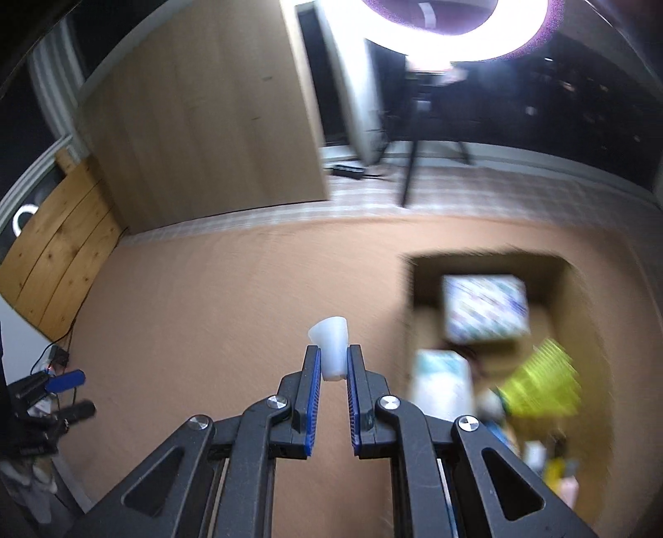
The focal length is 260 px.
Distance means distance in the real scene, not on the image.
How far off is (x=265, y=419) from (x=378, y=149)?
40.4 cm

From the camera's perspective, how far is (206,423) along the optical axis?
0.064 metres

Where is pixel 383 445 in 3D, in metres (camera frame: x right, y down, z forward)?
(0.015, 0.048, 0.065)

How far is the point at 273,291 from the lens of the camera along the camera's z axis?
26.7 cm

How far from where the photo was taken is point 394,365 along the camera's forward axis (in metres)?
0.196

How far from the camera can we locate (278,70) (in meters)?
0.229

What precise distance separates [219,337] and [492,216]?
1.149 feet

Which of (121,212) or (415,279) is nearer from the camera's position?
(415,279)

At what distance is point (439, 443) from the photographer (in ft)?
0.206

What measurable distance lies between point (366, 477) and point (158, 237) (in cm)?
52.6

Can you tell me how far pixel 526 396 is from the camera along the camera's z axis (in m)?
0.124

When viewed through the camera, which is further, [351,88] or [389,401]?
[351,88]

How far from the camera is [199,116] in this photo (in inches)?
11.04

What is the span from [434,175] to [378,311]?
0.246 metres

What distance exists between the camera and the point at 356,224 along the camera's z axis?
300 millimetres

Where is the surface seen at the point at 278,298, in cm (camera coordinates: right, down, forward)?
(-5.5, 1.3, 26.0)

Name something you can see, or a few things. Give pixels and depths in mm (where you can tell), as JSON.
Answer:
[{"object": "open cardboard box", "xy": [489, 265], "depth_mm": 177}, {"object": "small white plastic cup", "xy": [331, 345], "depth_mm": 120}, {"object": "yellow shuttlecock", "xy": [543, 385]}, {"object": "patterned card", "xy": [485, 308], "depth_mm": 166}]

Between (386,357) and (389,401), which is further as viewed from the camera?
(386,357)
